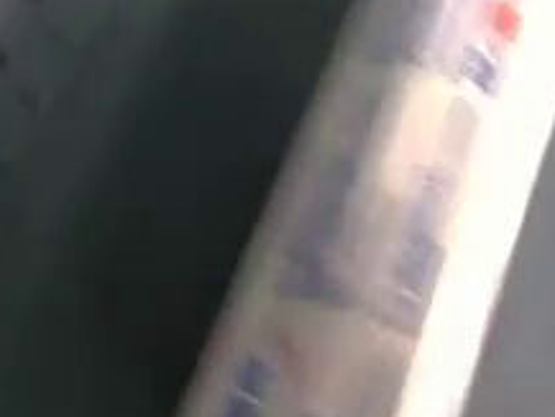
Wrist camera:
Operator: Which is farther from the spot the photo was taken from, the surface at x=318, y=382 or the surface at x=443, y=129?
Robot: surface at x=443, y=129
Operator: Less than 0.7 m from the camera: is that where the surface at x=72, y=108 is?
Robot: Yes
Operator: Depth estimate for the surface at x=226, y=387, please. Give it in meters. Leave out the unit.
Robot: 0.162
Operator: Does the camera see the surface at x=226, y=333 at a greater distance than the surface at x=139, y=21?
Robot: No
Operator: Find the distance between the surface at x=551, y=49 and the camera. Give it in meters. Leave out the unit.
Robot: 0.206
